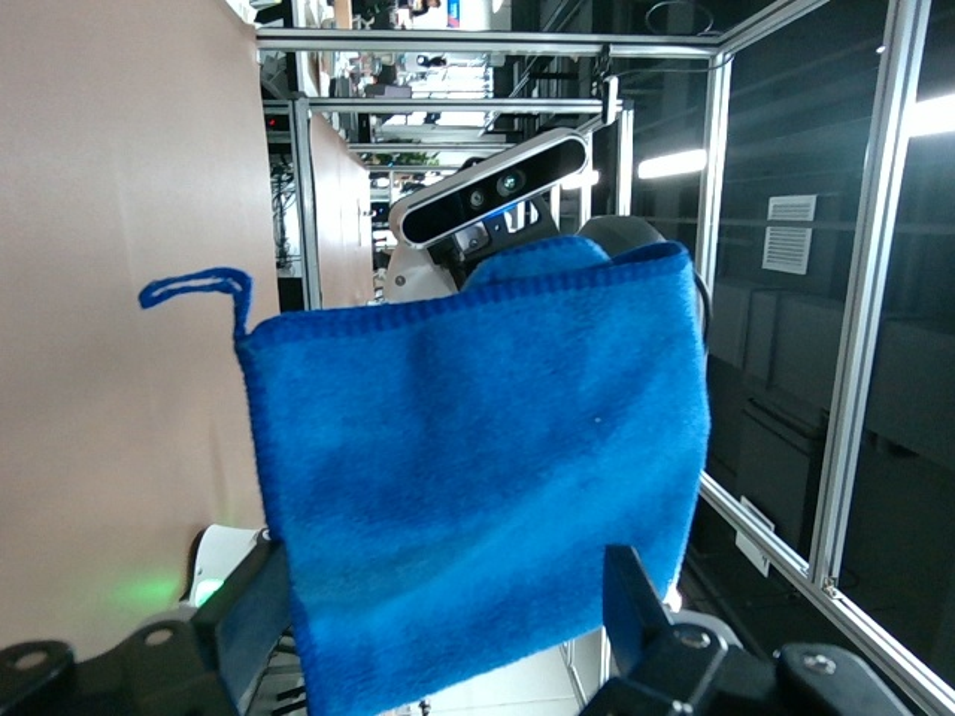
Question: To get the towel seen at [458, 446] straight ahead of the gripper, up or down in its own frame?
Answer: up

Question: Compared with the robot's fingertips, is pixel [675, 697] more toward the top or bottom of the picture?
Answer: bottom

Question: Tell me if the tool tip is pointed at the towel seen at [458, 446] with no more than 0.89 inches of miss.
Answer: no

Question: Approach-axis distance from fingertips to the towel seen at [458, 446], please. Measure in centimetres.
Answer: 0.6 centimetres

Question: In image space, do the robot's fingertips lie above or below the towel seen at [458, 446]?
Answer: below

